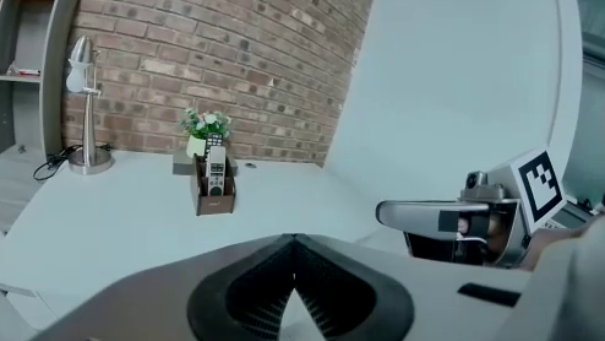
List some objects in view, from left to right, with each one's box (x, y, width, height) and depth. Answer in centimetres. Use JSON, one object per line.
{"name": "potted plant", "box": [181, 108, 50, 49], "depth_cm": 59.9}
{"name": "brown storage box", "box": [191, 157, 45, 59], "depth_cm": 44.3}
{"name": "remote control", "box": [206, 146, 19, 50], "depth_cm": 47.2}

